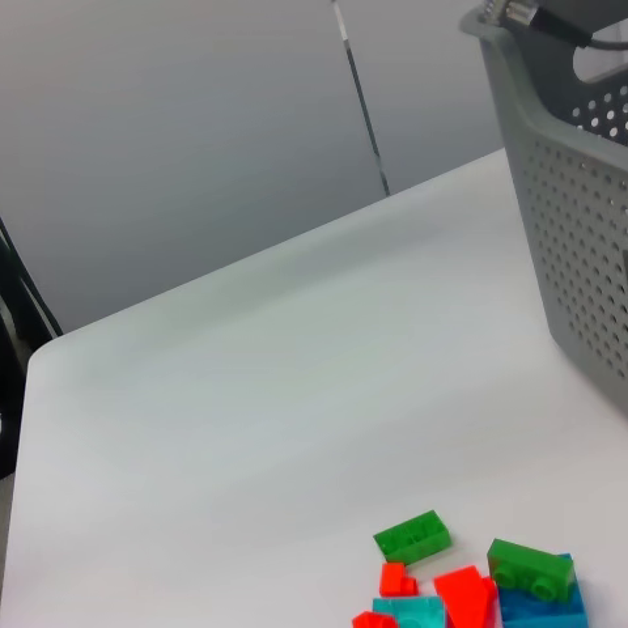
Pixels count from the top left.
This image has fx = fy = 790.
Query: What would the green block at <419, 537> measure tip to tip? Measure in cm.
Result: 3.1 centimeters
